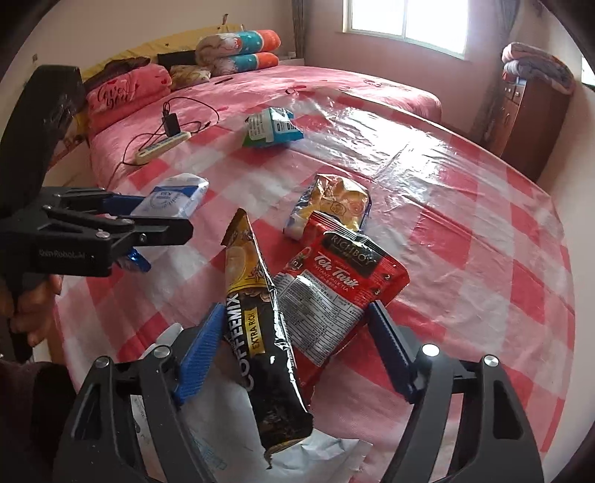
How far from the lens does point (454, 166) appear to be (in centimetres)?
24.4

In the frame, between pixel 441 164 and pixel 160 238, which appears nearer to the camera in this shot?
pixel 160 238

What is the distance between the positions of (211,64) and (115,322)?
2103 millimetres

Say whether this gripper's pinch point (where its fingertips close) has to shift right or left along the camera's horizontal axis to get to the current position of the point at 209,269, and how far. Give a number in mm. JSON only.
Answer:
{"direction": "left", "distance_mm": 68}

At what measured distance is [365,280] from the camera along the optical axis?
5.10 inches

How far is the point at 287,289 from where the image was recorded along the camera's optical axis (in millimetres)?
123

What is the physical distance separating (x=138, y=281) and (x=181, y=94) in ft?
4.962

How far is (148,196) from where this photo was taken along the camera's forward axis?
0.157 metres

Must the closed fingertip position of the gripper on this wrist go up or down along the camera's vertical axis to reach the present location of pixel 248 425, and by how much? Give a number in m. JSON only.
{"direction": "down", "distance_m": 0.047}

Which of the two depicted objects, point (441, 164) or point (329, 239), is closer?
point (329, 239)

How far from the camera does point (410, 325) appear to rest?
0.130m

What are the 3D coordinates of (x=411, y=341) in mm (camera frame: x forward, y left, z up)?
(79, -45, -39)

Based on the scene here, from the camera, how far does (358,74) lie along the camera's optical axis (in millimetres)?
1259

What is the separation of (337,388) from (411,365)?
0.199ft

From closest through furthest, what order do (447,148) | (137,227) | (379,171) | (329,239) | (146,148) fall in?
(137,227) → (329,239) → (379,171) → (447,148) → (146,148)

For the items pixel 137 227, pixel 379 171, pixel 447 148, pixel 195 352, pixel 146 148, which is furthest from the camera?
pixel 146 148

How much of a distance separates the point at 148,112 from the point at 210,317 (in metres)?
1.483

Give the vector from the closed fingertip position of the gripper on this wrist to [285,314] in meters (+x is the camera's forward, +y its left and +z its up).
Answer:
(-0.012, 0.008, 0.000)

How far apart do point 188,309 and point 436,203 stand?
0.784 feet

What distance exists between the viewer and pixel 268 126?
0.813 feet

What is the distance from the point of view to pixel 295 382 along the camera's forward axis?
79 millimetres

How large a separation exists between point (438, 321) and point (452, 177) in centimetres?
19.5

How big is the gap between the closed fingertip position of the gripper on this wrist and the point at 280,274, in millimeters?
24

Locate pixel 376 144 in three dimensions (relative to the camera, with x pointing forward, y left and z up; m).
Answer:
(0.269, -0.101, 0.133)

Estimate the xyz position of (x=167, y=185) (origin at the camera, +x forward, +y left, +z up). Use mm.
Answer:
(161, 108, 49)

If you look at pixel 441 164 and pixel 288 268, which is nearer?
pixel 288 268

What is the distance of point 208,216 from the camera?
7.70 inches
